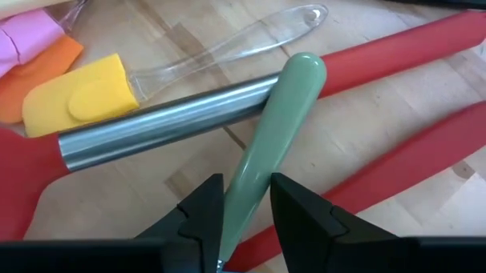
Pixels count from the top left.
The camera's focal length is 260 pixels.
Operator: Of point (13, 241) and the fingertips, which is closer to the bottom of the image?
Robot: point (13, 241)
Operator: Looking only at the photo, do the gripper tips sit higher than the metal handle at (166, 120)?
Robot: no
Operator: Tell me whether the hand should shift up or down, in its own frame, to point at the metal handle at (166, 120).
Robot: up
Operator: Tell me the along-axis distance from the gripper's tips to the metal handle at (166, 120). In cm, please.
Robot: 1.7
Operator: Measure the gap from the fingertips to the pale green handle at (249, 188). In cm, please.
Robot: 0.2
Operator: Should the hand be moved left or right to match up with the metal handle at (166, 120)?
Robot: left
